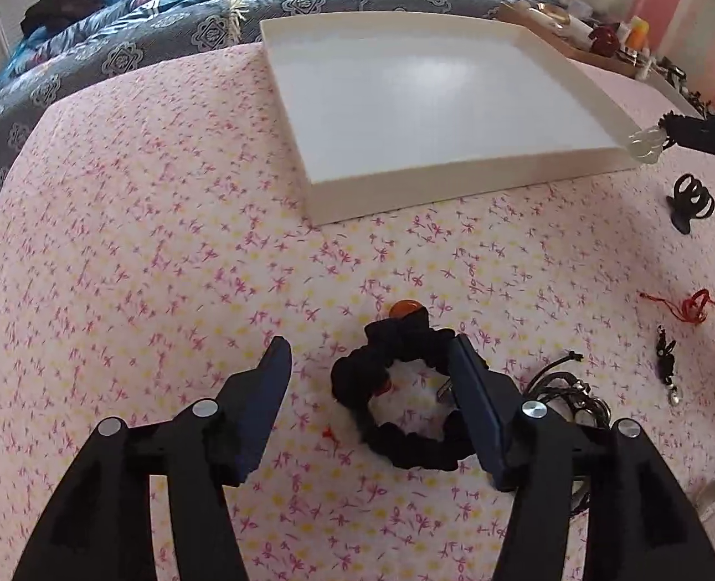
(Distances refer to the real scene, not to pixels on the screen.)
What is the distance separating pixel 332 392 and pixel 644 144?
0.277 m

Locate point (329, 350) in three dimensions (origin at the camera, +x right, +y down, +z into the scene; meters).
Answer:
(-0.012, 0.026, 0.149)

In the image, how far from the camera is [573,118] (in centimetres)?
25.8

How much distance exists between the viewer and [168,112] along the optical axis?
0.716 feet

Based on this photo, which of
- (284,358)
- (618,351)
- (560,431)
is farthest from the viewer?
(618,351)

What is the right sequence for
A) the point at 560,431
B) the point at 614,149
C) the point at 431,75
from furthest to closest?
the point at 431,75, the point at 614,149, the point at 560,431

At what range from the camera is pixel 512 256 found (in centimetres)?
17.9

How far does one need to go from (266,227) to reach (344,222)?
0.137 feet

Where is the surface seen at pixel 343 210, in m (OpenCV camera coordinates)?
(-0.007, -0.041, 0.170)

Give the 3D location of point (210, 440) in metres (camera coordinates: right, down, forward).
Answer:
(-0.033, 0.035, 0.068)

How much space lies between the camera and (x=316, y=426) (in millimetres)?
134

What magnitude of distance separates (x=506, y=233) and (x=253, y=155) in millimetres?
163

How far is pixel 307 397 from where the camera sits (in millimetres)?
139

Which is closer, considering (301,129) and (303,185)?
(303,185)

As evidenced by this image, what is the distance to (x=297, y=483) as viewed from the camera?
123 millimetres

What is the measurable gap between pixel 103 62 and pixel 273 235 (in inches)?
22.21

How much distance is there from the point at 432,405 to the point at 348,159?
14.9cm

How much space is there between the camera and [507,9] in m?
0.484

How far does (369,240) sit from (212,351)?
0.096 m

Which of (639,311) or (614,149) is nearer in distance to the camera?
(639,311)

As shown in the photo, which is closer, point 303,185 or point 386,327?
point 386,327

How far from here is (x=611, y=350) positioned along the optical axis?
15.6 cm

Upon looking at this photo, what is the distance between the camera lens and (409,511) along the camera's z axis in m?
0.120
